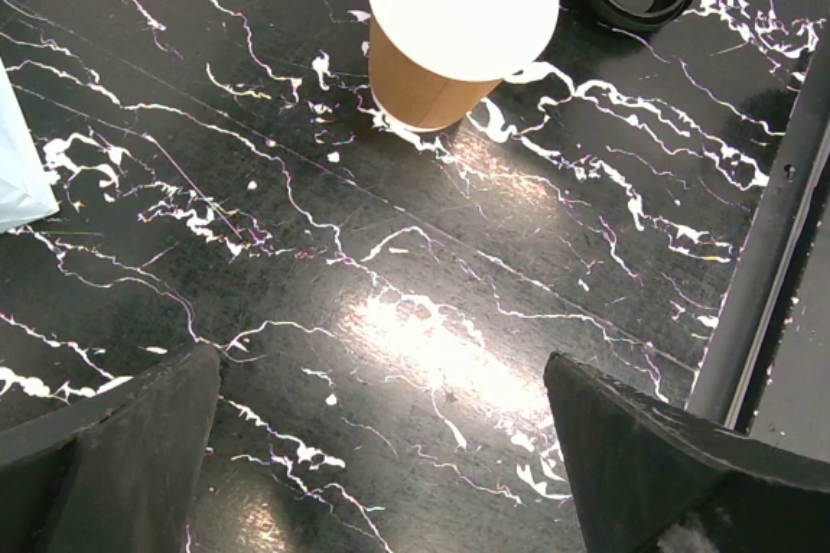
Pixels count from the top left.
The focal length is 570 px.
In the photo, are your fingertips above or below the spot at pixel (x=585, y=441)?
The fingertips appear above the spot at pixel (x=585, y=441) in the photo.
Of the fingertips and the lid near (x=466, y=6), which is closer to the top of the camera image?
The lid near (x=466, y=6) is nearer the top of the camera image than the fingertips.
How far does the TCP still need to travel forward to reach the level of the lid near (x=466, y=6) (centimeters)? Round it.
Projected onto the approach axis, the distance from the fingertips to the lid near (x=466, y=6) comes to 17 cm.
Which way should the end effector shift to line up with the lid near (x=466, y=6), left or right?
For alignment with the lid near (x=466, y=6), the direction of travel is right.
